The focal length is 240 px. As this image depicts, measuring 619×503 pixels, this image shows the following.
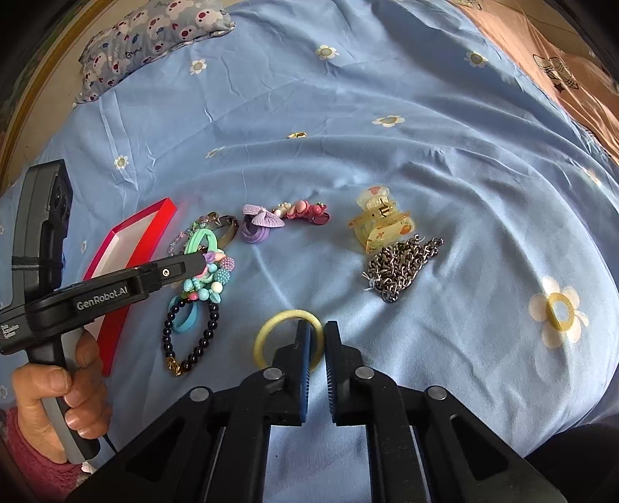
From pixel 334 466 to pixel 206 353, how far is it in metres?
0.111

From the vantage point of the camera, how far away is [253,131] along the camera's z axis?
39.7 cm

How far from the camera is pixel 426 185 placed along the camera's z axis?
180 millimetres

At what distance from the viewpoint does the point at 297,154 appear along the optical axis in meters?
0.270

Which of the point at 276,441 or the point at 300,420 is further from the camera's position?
the point at 276,441

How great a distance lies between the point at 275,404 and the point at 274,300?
0.303 ft

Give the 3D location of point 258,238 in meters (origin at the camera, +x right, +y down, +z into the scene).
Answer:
(-0.048, -0.023, 0.202)

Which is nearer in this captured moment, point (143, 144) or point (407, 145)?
point (407, 145)

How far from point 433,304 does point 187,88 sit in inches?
26.59

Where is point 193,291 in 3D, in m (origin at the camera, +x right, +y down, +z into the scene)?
(-0.099, 0.022, 0.176)

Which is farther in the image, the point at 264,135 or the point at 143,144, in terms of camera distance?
the point at 143,144

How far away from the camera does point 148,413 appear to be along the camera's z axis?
121mm

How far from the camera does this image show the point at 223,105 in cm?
43.2

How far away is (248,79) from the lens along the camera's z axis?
0.407 m

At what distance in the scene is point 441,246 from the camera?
0.139 meters

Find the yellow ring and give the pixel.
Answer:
[288,341]

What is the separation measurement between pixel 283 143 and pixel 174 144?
14.62 inches

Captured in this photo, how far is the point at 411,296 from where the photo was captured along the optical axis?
128 millimetres
